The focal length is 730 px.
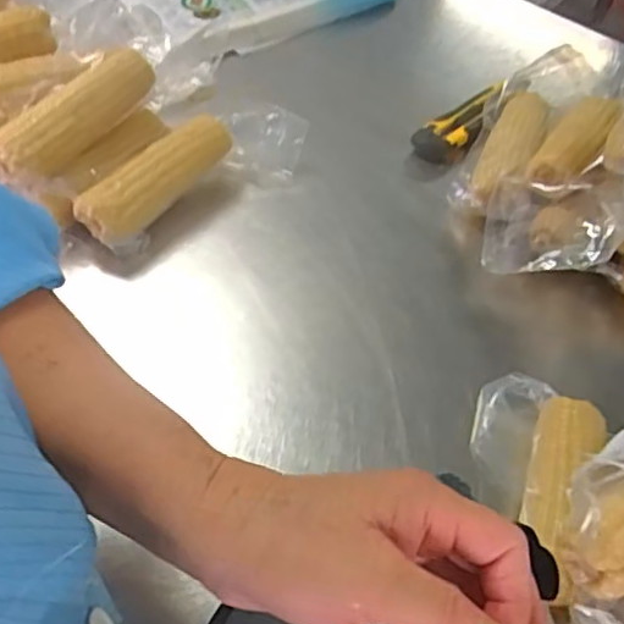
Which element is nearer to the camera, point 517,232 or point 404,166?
point 517,232

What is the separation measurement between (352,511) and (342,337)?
320 millimetres

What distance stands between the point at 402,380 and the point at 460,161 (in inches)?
9.95

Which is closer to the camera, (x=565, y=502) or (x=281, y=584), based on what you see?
(x=281, y=584)

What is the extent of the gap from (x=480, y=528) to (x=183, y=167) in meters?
0.429

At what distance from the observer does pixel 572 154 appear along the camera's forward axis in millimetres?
586

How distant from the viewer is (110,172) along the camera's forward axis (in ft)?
1.961

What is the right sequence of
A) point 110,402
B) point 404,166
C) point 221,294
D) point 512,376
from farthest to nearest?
1. point 404,166
2. point 221,294
3. point 512,376
4. point 110,402

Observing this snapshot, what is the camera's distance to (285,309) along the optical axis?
592 millimetres

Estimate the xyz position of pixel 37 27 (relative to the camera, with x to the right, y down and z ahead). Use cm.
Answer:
(-25.4, -26.4, 67.6)

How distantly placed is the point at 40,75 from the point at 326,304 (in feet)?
1.021

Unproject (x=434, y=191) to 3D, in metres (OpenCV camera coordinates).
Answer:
(0.112, -0.111, 0.661)

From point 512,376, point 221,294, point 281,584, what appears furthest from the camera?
point 221,294

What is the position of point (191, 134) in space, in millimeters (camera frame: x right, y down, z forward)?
(-104, -154, 629)

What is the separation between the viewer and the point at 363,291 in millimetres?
598

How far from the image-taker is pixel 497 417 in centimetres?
52.0

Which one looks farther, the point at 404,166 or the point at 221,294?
the point at 404,166

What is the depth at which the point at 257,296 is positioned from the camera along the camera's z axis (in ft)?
1.965

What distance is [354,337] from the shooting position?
0.575m

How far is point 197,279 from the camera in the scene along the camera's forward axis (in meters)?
0.608

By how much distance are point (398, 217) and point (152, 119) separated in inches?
9.31

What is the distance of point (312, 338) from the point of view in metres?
0.576

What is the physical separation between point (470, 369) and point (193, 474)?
12.93 inches
